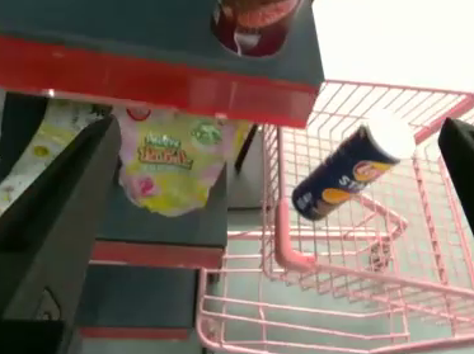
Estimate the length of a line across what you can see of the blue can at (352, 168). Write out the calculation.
Physical size: about 6.7 cm
Endpoints: (337, 147), (365, 187)
Apparent size = sqrt((365 - 337)^2 + (187 - 147)^2) = 49 px
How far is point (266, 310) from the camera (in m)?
1.168
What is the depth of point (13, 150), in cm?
68.2
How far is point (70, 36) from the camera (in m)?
0.308
